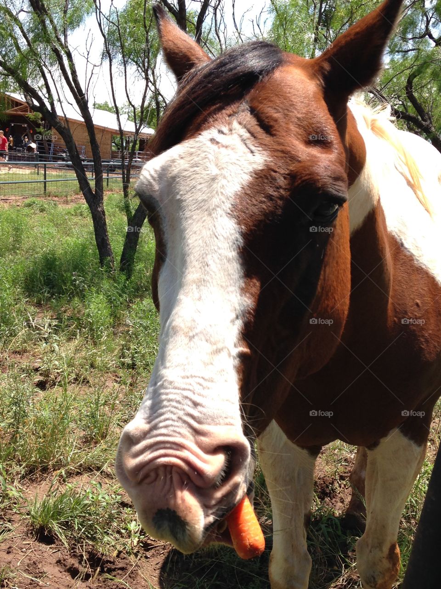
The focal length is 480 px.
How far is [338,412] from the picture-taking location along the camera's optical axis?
245cm

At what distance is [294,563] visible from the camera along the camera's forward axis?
271 centimetres

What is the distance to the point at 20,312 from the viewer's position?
5543 mm

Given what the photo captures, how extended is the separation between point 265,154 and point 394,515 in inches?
85.3

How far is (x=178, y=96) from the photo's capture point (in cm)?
189

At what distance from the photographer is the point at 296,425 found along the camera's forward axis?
2.55 meters

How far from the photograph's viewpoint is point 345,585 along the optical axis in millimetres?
3057

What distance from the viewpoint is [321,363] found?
2.03 m

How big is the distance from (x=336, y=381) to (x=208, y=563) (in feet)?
5.15

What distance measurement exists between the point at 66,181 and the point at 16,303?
42.9ft

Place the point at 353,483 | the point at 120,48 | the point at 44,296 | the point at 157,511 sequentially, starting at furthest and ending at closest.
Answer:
the point at 120,48 > the point at 44,296 > the point at 353,483 > the point at 157,511

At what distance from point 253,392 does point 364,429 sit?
117 cm

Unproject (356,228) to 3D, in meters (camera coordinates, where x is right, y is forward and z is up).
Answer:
(0.62, 2.19, 0.30)

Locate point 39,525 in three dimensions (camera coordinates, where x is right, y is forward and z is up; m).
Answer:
(-1.12, 2.98, -1.43)

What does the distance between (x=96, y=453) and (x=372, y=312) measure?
7.88 ft

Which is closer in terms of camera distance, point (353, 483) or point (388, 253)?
point (388, 253)

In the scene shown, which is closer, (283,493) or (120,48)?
(283,493)

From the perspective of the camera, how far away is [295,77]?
1.79 m

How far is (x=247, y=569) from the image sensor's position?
3.04 meters

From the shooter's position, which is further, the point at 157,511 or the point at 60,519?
the point at 60,519

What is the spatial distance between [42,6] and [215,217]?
21.7 feet

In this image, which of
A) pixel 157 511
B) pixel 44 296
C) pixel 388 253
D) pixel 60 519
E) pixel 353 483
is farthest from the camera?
pixel 44 296

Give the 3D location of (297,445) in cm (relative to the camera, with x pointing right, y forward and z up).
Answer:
(44, 272, -85)
